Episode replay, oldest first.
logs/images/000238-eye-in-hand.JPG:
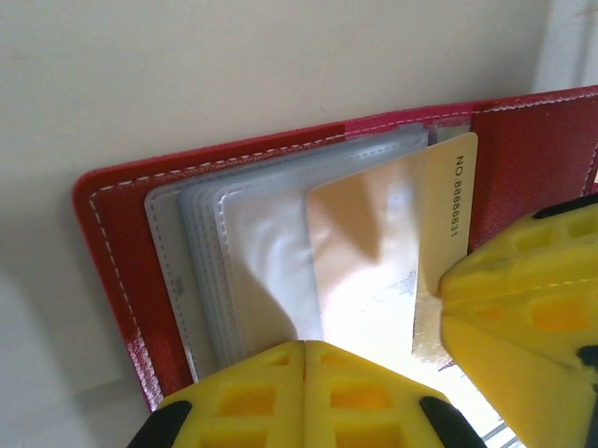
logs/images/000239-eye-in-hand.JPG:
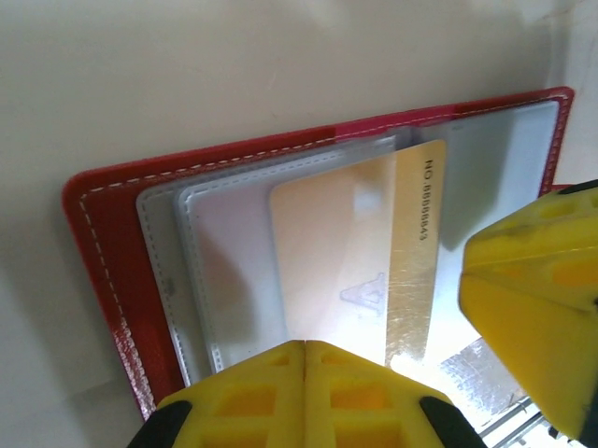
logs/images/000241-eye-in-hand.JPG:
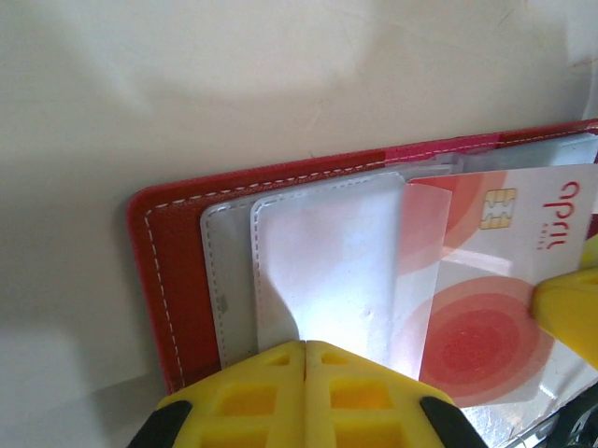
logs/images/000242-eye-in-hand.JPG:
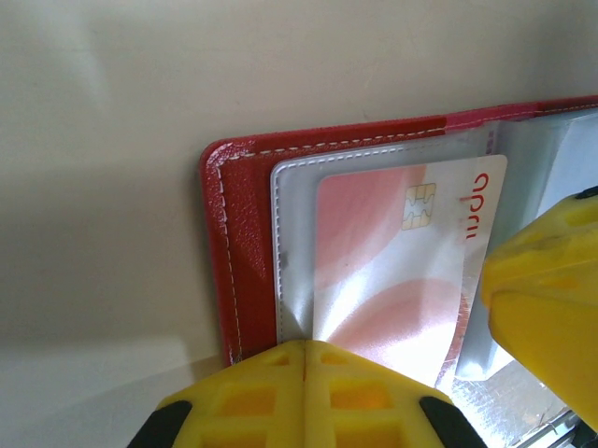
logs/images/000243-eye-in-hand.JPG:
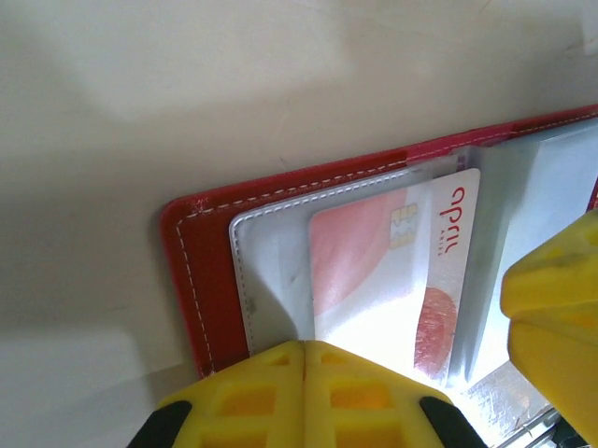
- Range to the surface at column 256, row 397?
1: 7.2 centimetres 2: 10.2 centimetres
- 1
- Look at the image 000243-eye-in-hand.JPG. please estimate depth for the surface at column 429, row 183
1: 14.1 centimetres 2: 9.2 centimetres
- 2
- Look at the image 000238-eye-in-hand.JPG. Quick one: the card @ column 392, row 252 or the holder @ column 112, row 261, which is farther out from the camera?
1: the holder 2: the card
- 2
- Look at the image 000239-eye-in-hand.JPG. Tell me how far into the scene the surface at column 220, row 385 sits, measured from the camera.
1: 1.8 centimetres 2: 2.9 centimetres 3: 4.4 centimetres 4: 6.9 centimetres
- 4
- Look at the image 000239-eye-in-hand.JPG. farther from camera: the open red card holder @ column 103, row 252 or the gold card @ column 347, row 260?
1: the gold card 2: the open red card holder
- 1
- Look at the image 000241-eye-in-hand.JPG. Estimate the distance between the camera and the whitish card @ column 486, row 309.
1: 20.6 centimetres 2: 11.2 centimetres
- 2
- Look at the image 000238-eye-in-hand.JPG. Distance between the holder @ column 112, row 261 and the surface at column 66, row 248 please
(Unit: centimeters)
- 0.9 centimetres.
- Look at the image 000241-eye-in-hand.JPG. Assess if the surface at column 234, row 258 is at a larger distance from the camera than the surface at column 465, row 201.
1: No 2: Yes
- 1
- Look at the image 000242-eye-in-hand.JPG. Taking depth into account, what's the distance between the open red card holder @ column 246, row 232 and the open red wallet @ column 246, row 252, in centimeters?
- 0.4 centimetres.
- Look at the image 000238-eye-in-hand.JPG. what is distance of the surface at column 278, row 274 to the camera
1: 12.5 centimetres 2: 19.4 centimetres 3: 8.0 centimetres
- 3
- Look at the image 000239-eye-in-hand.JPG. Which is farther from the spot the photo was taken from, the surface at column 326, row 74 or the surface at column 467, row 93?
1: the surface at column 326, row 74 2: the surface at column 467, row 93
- 2
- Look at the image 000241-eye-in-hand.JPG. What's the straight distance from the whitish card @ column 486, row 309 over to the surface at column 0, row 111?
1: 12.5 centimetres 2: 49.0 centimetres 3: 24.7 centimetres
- 1
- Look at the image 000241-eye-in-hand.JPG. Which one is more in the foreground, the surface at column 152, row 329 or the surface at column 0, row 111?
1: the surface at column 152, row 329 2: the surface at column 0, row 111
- 2
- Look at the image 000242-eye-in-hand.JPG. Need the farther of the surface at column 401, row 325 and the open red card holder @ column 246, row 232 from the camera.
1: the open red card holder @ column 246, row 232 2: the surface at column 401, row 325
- 2
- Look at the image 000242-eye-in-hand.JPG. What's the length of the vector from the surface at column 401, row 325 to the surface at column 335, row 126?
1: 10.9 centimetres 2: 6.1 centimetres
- 2
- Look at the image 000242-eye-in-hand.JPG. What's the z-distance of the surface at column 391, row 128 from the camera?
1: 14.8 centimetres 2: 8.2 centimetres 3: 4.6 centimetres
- 2
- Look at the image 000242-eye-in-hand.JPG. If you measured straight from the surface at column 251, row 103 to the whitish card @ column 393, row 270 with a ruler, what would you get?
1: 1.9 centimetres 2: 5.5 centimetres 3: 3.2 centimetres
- 2
